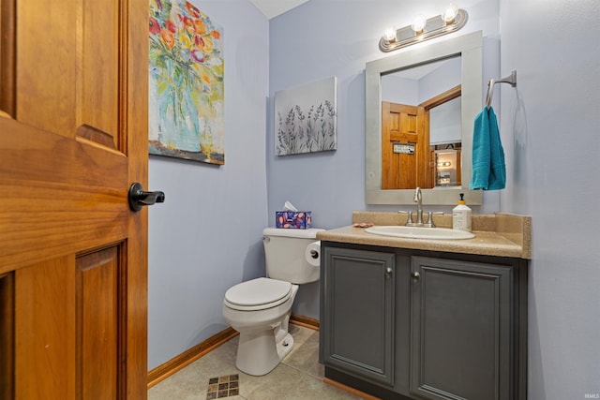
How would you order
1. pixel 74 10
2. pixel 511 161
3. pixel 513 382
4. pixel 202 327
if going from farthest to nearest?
pixel 202 327
pixel 511 161
pixel 513 382
pixel 74 10

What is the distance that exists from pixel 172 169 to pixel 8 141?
4.20ft

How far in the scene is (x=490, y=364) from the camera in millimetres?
1016

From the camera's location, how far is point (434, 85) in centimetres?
163

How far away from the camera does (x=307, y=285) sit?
2039mm

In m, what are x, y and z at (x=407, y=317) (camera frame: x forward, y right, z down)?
(1.18, 0.48, 0.53)

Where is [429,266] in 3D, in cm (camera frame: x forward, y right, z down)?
(112, 55, 28)

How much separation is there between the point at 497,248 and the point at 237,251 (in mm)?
1571

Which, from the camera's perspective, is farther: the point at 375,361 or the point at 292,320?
the point at 292,320

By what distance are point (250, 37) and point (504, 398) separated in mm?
2581

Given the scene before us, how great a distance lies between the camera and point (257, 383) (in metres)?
1.41

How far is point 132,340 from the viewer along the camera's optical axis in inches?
23.0

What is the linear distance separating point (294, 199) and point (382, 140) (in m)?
0.80

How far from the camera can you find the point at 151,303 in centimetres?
139

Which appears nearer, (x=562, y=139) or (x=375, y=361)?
(x=562, y=139)

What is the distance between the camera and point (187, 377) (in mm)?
1463

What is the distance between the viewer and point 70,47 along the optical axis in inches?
15.9

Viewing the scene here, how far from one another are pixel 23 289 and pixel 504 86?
1851 mm

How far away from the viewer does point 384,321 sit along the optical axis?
1223 millimetres

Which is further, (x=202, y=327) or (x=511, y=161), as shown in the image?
(x=202, y=327)

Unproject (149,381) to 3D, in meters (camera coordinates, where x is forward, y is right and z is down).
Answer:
(1.38, -0.79, 0.96)

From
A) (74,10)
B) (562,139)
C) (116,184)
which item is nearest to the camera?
(74,10)

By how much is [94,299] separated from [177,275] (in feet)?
3.81
